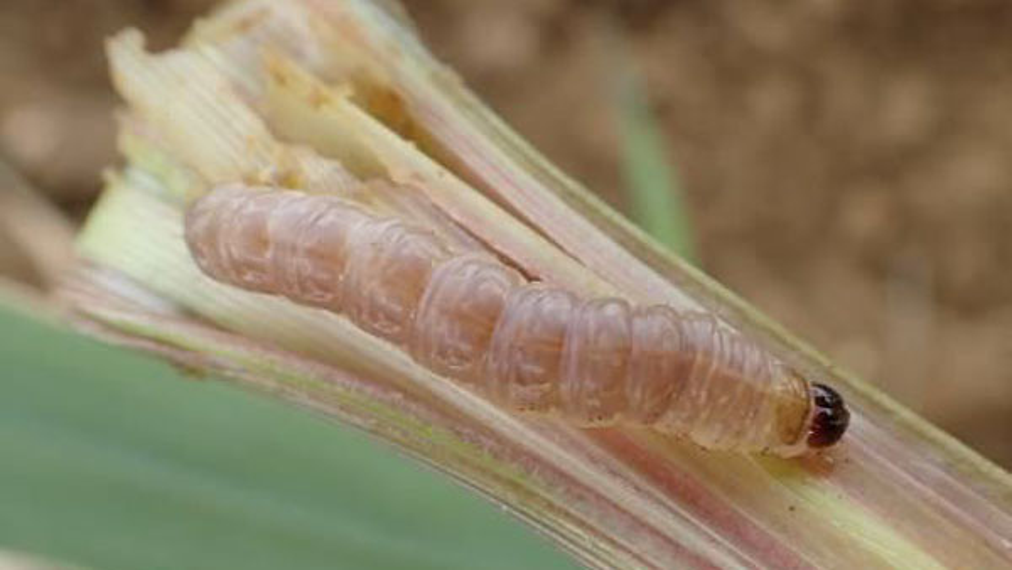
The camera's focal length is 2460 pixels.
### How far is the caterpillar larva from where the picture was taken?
The caterpillar larva sits 90 millimetres from the camera.

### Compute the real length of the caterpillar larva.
The length of the caterpillar larva is about 25 millimetres.

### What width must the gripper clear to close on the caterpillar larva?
Width-wise, the caterpillar larva comes in at 4 millimetres.

